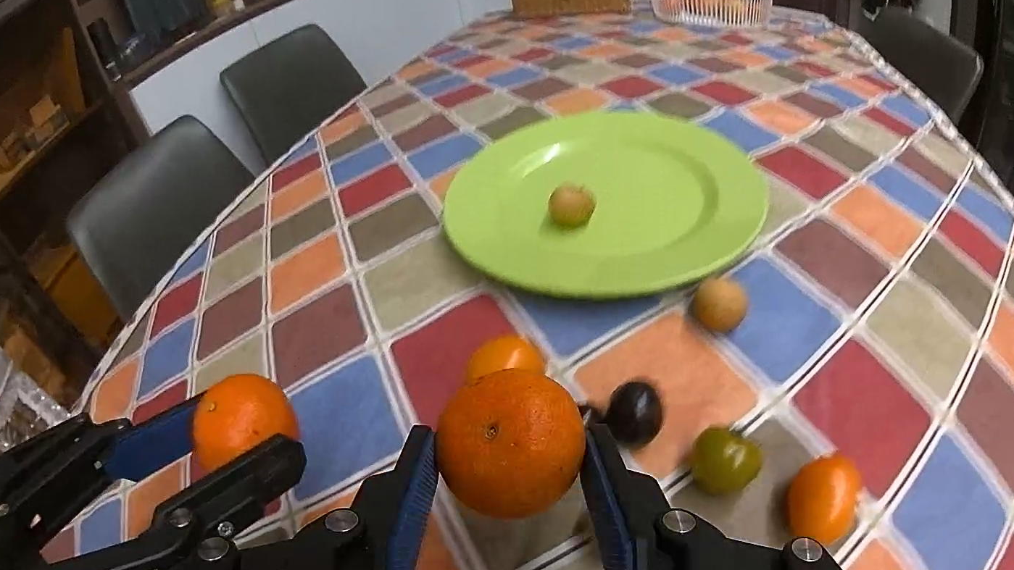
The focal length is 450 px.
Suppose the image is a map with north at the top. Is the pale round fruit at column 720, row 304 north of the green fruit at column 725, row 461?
yes
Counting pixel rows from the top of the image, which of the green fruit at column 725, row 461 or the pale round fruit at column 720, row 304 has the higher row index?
the green fruit
